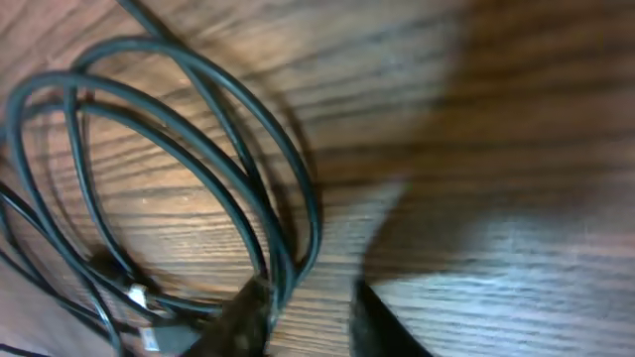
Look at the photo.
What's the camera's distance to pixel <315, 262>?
10.4 centimetres.
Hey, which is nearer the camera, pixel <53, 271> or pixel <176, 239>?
Pixel <176, 239>.
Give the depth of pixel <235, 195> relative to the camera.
10.4 centimetres.
